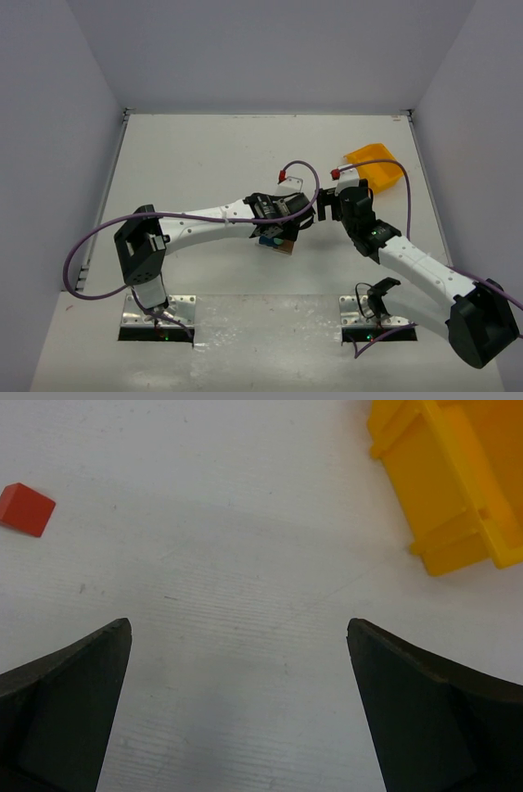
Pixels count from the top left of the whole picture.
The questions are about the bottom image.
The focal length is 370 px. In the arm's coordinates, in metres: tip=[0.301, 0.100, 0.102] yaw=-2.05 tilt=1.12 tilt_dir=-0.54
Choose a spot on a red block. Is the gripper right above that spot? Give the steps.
Red block: at (23, 508)
Where the gripper would land: (227, 638)
Error right in the picture ≈ -0.141 m
Error up in the picture ≈ 0.085 m
Picture right, in the arm's axes = (cos(yaw), sin(yaw)) = (cos(-2.05), sin(-2.05)) = (-0.461, -0.887)
Picture up, in the arm's axes = (-sin(yaw), cos(yaw)) = (0.887, -0.461)
Move = error right · picture right + error up · picture up = -0.141 · (-0.461, -0.887) + 0.085 · (0.887, -0.461) = (0.140, 0.086) m
New position = tip + move = (0.301, 0.100) + (0.140, 0.086) = (0.441, 0.186) m
Distance to move = √(0.140² + 0.086²) = 0.164 m
Lined up (within 0.02 m)? 0.164 ≥ 0.02, so no
